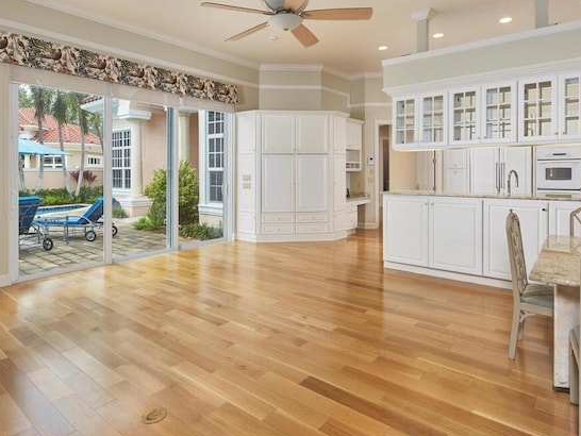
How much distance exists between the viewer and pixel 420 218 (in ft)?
15.5

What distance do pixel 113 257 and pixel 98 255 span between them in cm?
19

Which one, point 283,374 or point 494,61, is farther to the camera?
point 494,61

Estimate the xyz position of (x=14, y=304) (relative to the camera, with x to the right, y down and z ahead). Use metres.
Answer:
(-2.57, 0.81, 3.63)

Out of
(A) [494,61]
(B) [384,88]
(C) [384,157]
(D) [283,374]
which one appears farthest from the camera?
(C) [384,157]

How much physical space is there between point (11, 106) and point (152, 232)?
2815mm

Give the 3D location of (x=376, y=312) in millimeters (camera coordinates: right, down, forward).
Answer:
(747, 823, 3483)

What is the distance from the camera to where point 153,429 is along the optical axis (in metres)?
1.88

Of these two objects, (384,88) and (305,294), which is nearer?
(305,294)

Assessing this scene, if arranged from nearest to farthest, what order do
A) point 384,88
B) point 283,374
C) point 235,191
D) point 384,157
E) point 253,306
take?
point 283,374 → point 253,306 → point 384,88 → point 235,191 → point 384,157

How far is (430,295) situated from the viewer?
3977 millimetres

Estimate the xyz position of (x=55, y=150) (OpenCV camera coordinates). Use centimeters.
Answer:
(-291, -84, 481)

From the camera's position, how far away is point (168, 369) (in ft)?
8.06

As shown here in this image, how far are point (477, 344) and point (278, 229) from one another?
176 inches

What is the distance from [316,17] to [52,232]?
4347 mm

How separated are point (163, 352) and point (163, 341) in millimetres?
178

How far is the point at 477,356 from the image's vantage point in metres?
2.65

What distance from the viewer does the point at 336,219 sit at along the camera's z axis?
7241mm

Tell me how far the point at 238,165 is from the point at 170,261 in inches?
92.8

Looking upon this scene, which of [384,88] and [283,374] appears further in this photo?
[384,88]

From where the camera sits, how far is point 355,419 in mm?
1965

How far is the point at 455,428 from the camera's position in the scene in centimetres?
191

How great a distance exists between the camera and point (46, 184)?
15.7 feet
